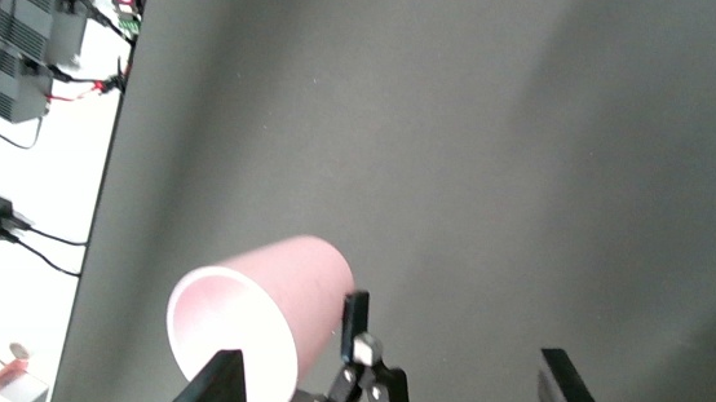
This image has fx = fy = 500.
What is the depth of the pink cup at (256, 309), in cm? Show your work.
Actual size: about 7.3 cm
Opposite edges: (195, 270), (320, 351)
Size in pixels = sqrt((320 - 195)^2 + (351 - 270)^2) = 149 px
Depth = focal length * actual size / size in pixels = 500 * 7.3 / 149 = 24.5 cm
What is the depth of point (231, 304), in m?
0.27
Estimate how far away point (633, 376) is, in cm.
70.6
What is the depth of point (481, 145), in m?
0.62
